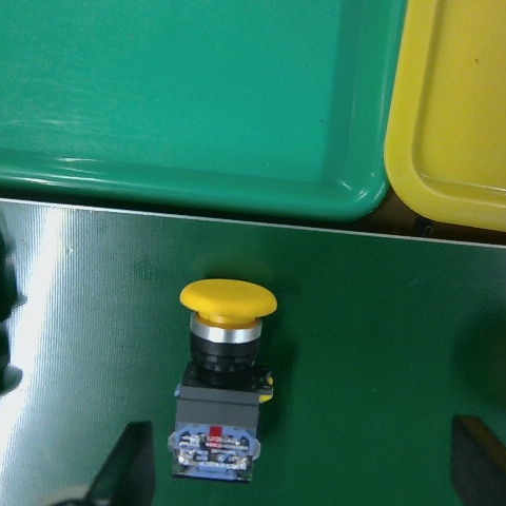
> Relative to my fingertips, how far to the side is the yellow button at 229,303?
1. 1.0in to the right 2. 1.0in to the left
2
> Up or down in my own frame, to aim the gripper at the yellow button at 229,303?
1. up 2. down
1
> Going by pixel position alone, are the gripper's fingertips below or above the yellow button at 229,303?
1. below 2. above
1
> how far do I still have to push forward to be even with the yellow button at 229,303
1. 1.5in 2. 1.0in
1
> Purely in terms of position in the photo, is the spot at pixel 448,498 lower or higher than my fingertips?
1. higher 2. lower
2
